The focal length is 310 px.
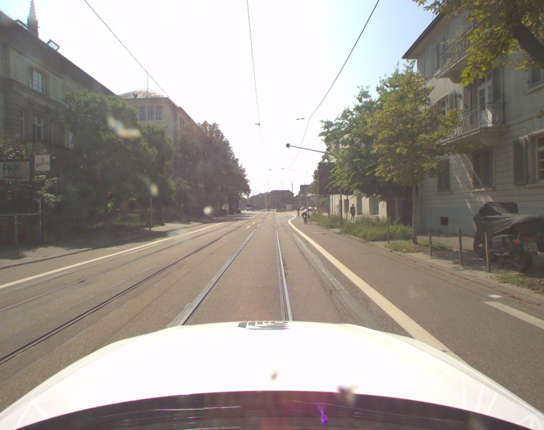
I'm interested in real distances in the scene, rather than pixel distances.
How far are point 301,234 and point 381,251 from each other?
7576mm

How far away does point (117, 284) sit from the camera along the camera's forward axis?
6.40 metres

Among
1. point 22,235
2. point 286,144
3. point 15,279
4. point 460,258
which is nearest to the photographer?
point 15,279

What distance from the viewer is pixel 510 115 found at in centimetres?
1207

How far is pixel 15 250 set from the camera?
479 inches

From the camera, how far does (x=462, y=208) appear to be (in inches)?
603

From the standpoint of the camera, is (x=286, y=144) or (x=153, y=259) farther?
(x=286, y=144)

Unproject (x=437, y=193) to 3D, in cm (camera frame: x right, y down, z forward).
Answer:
(916, -118, 1740)

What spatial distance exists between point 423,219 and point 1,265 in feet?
66.4

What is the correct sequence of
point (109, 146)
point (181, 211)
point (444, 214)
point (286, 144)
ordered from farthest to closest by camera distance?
1. point (181, 211)
2. point (286, 144)
3. point (109, 146)
4. point (444, 214)

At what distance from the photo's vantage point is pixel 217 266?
8261 millimetres

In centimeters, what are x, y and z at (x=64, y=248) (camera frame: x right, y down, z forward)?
(-917, 147, 1314)

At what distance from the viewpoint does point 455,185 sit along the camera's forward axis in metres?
15.8

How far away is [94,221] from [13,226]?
4.74 metres

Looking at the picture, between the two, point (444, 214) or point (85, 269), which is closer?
point (85, 269)

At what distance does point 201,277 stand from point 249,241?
762 cm

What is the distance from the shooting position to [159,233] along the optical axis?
21.8 metres

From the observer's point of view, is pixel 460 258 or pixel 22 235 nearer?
pixel 460 258

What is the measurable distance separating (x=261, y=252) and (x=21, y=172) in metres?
12.0

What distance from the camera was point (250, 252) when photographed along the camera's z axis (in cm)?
1082

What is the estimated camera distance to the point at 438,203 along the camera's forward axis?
57.4ft

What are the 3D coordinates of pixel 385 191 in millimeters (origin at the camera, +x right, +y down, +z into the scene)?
(8360, -1728, 23142)

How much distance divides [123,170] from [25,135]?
7796mm
